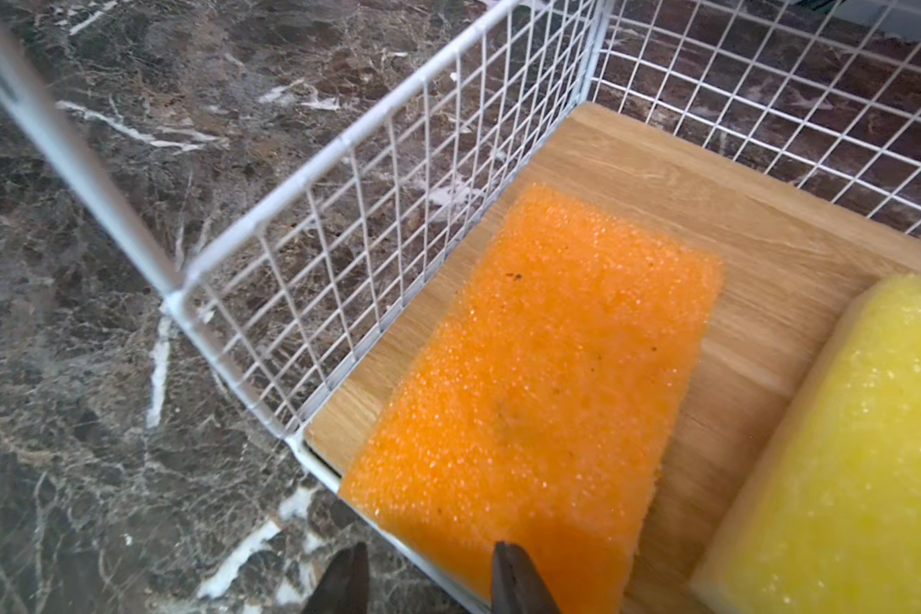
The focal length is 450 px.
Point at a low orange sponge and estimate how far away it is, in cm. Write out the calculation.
Location: (518, 439)
Edges: (463, 582), (658, 234)
Span in the image = sqrt((658 - 463)^2 + (582 - 234)^2) = 399 px
Physical span: about 11.4 cm
Distance = focal length * physical span / span in the image = 450 * 11.4 / 399 = 12.9 cm
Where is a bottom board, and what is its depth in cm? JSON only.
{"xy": [805, 254], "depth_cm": 16.8}
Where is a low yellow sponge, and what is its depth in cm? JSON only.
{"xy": [890, 565], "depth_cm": 10.0}
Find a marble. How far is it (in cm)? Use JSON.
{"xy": [57, 529], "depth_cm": 13.9}
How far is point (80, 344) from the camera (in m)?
0.171
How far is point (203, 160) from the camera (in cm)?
21.9
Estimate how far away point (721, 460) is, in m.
0.132
